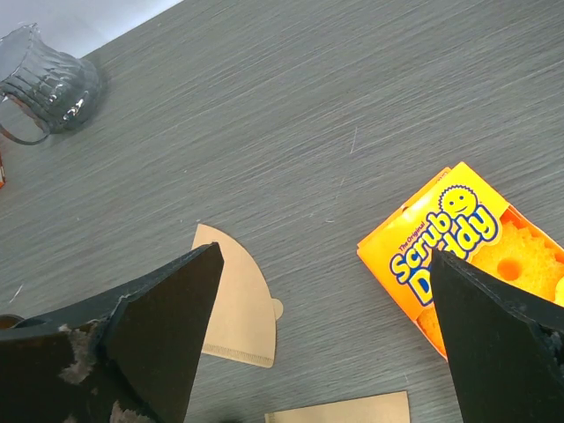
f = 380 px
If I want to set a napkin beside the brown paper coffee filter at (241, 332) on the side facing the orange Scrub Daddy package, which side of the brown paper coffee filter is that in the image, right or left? right
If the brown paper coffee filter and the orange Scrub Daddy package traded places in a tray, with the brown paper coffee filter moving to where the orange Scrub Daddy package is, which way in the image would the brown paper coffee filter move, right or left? right
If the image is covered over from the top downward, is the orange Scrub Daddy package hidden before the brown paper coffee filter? yes
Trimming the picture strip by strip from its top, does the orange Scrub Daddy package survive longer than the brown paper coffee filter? no
